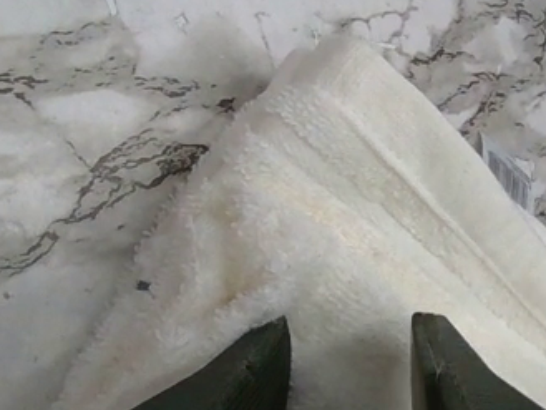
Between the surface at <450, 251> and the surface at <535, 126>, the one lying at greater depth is the surface at <535, 126>.
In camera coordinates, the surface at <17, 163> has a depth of 15.2 centimeters.
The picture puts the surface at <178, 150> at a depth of 17.1 centimeters.
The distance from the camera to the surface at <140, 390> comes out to 13.6 centimeters.
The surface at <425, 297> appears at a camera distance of 16.2 centimeters.
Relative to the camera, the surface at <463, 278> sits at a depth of 17.5 centimeters.
